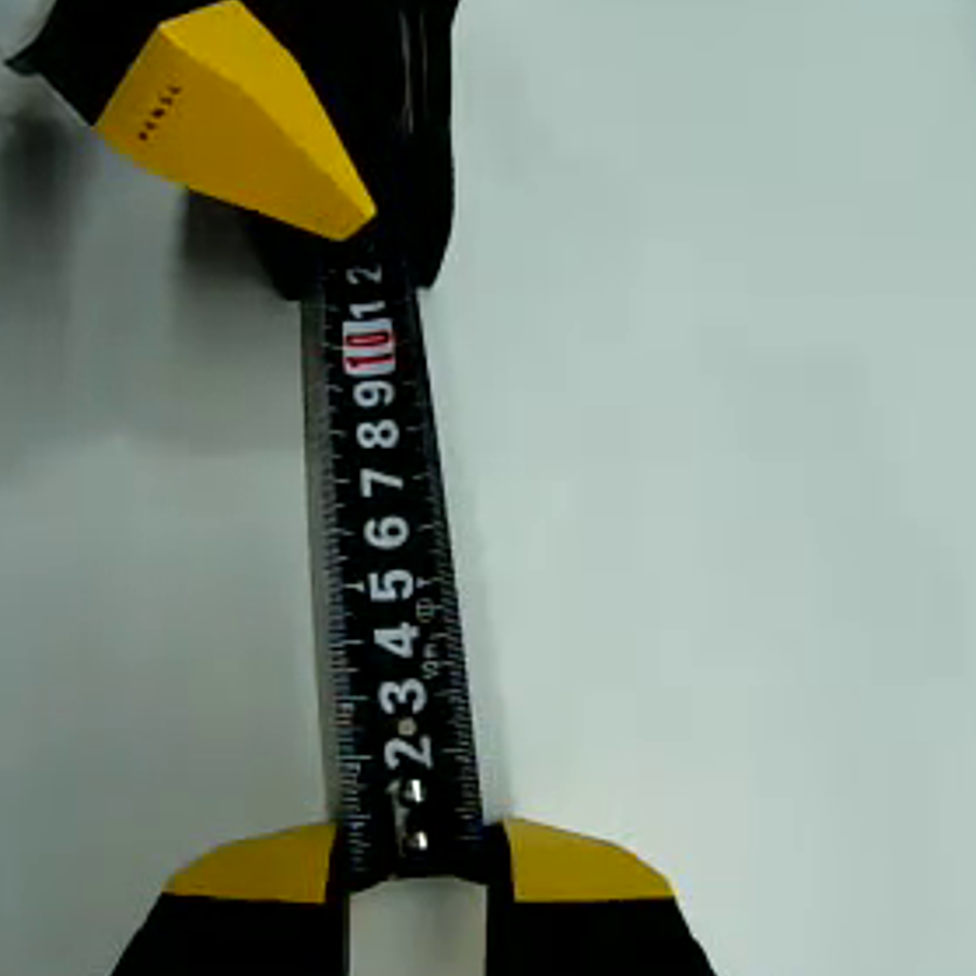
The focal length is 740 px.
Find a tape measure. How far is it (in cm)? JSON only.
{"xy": [393, 648], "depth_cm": 11.7}
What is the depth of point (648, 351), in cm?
16.2
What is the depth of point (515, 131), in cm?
18.9
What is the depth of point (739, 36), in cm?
20.4
